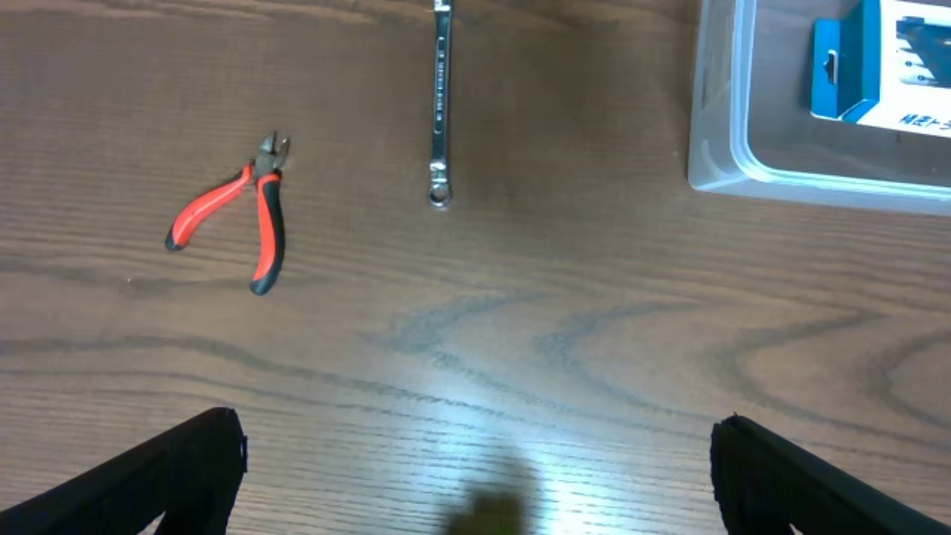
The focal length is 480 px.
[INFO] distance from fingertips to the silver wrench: 24.9 centimeters
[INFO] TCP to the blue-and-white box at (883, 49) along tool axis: 22.9 centimeters
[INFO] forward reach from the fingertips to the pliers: 25.7 centimeters
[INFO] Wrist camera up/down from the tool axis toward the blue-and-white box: Up
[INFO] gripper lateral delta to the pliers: Left by 15.3 centimeters
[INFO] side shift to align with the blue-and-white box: Right by 23.0 centimeters
